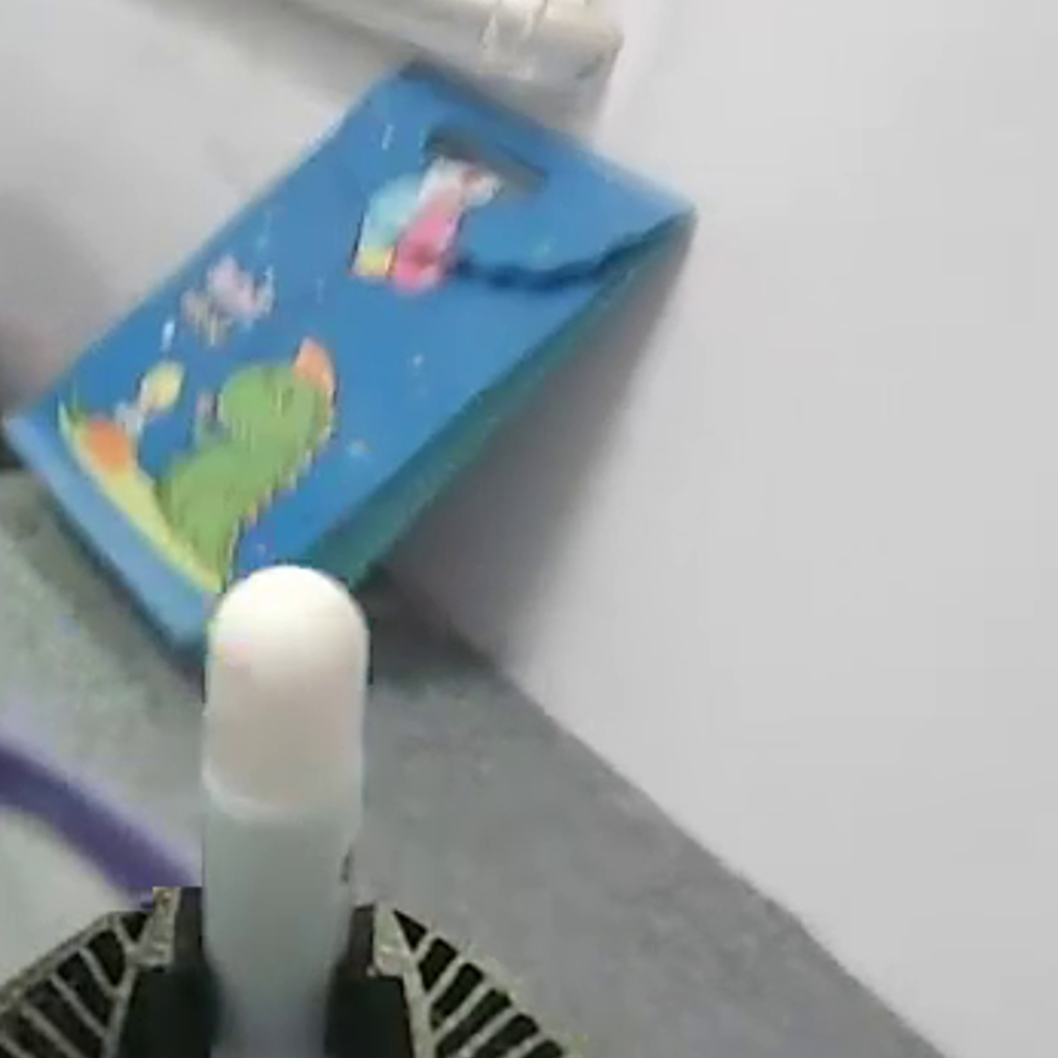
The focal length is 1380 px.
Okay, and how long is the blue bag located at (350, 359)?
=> 0.251 m.
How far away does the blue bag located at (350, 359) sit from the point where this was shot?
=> Maybe 0.555 m.
